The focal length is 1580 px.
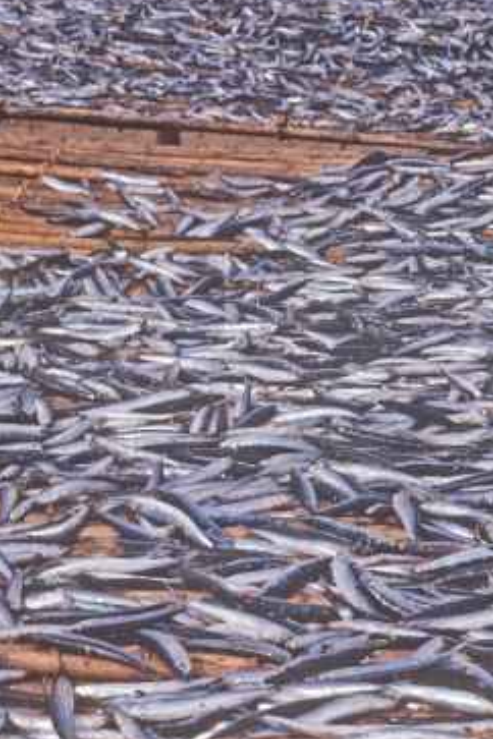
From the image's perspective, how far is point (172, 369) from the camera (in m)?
4.26

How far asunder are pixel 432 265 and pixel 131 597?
80.2 inches

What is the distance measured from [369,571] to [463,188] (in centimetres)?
262

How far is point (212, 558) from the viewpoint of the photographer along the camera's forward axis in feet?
11.1

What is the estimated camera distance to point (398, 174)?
5.84 m

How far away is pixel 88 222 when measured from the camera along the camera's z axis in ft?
17.6

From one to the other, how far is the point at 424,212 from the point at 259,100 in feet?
6.08

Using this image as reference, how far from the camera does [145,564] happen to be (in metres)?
3.32

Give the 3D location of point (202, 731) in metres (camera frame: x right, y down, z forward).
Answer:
(-0.08, 0.65, 2.87)

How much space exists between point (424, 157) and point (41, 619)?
3.38 metres

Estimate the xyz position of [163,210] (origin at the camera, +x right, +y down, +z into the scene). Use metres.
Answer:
(-0.29, -0.55, 5.47)

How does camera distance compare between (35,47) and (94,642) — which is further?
(35,47)

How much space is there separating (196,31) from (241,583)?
5.54m

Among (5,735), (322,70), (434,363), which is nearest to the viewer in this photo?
(5,735)

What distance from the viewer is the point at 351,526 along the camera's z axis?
3493 millimetres

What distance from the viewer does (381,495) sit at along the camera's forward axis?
3617 millimetres

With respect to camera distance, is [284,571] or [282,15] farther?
[282,15]

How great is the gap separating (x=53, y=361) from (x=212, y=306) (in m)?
0.54

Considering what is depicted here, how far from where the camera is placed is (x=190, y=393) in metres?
4.11

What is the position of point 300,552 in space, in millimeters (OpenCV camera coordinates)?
(116, 390, 3383)

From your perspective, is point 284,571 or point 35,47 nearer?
point 284,571

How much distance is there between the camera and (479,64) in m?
7.80

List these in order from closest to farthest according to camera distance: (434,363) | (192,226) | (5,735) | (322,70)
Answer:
(5,735) < (434,363) < (192,226) < (322,70)
